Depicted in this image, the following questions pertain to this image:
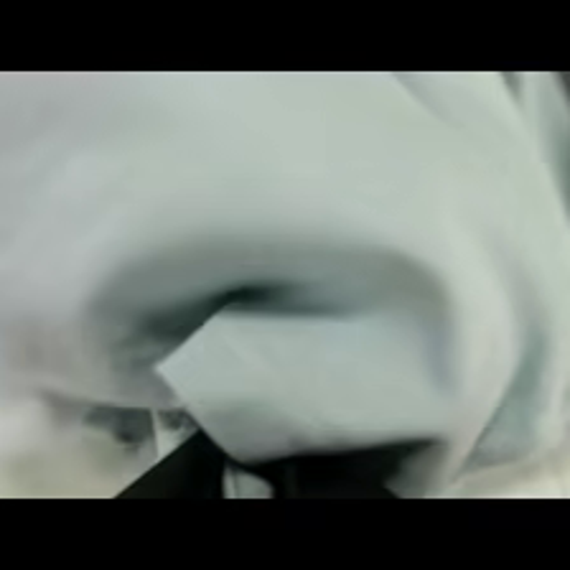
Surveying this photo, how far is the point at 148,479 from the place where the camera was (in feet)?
0.457
